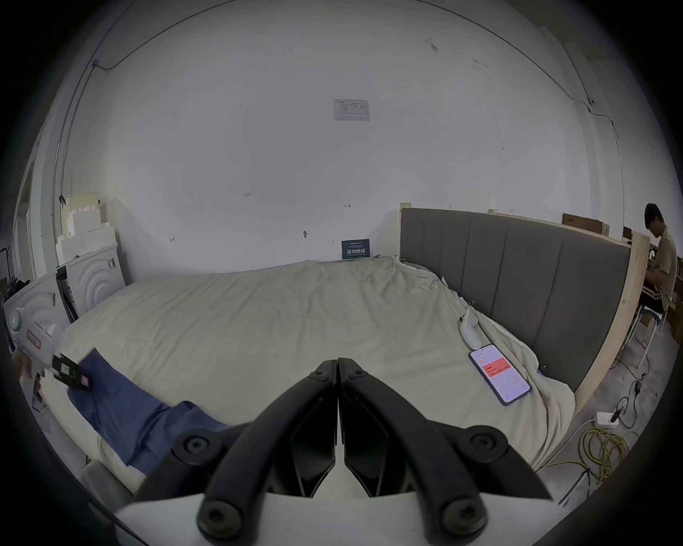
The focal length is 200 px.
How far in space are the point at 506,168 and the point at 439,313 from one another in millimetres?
1639

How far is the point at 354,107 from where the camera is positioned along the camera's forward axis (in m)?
0.99

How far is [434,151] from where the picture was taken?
1.12 m

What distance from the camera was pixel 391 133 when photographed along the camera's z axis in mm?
1064

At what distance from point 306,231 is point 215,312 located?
2.413ft

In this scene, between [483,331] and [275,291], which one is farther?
[275,291]

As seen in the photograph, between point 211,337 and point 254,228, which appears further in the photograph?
point 254,228

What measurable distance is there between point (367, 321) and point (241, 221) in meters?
1.01

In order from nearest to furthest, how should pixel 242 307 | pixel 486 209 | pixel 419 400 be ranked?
pixel 419 400
pixel 242 307
pixel 486 209

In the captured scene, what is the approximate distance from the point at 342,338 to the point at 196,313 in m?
0.56

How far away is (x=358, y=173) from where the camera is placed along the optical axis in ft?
3.71

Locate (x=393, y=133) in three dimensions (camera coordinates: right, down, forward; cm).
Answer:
(32.7, -88.9, 106.5)

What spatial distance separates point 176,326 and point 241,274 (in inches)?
22.69

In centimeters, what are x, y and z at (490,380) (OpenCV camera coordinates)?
(30.1, 21.7, 29.9)

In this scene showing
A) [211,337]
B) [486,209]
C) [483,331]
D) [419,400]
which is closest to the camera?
[419,400]

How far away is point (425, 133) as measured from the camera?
1075 mm

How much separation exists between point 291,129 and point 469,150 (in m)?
1.26

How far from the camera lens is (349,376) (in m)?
0.08

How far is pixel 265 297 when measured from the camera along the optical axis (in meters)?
0.75

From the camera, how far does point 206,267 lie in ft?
3.89

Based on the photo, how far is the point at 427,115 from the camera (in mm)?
1031

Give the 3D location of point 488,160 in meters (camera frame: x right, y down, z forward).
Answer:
(1.167, -0.900, 1.161)
